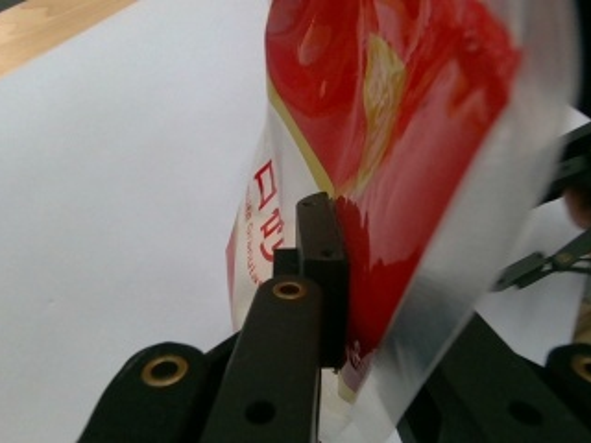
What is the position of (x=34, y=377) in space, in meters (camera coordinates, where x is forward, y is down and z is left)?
(0.232, 0.092, 0.154)

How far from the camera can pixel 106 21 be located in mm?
364

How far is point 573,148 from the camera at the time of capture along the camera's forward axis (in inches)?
9.52

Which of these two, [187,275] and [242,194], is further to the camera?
[242,194]

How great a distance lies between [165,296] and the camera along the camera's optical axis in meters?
0.27

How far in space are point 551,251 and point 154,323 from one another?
36.6cm

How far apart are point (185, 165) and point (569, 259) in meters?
0.27

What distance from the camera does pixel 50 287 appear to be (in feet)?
0.84

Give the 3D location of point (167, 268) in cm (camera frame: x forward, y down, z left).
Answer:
(28.1, 3.3, 9.0)

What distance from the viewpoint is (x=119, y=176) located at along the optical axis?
301mm

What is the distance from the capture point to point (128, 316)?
0.26m

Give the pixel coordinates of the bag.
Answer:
(399, 111)

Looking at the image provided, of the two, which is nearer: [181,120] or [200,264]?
[200,264]

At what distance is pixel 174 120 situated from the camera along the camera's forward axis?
1.105 ft

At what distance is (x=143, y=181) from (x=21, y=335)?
12.9cm

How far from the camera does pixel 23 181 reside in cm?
28.0

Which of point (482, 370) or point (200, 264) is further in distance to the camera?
point (200, 264)

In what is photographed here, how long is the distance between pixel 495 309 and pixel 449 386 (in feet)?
1.08
